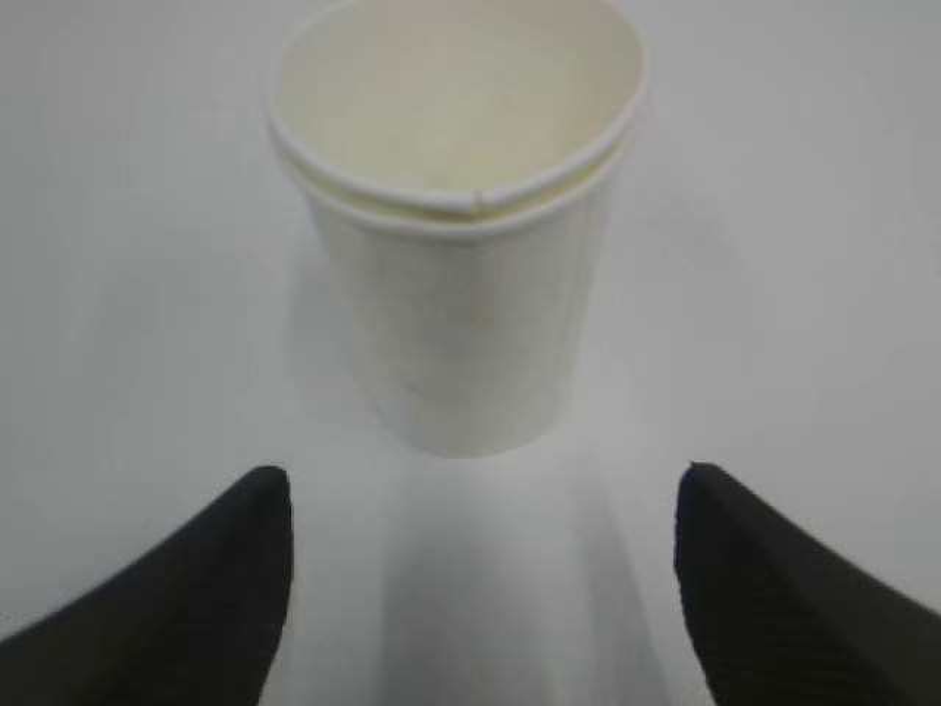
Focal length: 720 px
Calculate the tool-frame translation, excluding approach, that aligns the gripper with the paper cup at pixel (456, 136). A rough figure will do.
left 1 centimetre / up 5 centimetres
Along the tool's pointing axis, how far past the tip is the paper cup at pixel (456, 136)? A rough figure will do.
~7 centimetres
